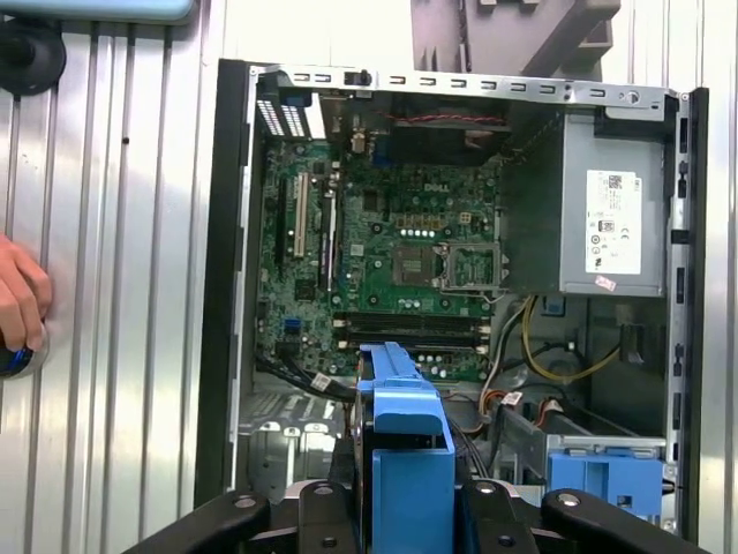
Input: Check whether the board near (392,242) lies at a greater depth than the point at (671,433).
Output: yes
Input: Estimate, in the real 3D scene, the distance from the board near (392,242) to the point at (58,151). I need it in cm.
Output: 37.9 cm
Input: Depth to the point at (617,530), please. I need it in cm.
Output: 9.6 cm
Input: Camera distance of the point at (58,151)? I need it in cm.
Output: 49.4 cm
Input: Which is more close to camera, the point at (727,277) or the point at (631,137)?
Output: the point at (631,137)
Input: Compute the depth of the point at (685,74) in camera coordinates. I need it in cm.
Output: 51.5 cm
